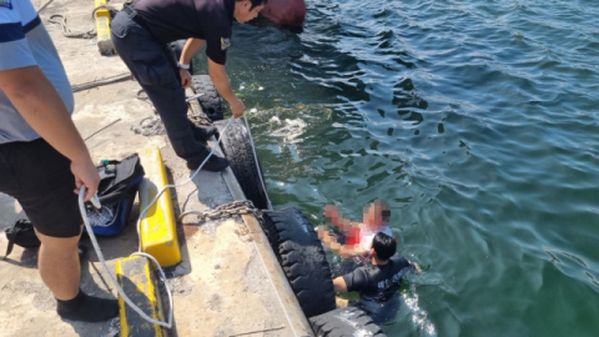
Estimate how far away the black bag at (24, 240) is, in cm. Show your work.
Opposite edges: (5, 254), (40, 243)
Real span ≈ 25.0 cm
Apparent span = √((40 − 5)² + (254 − 243)²) = 37 px
Focal length ≈ 460 px
Distance = focal length × real span ÷ apparent span = 460 × 25.0 ÷ 37 = 310.8 cm
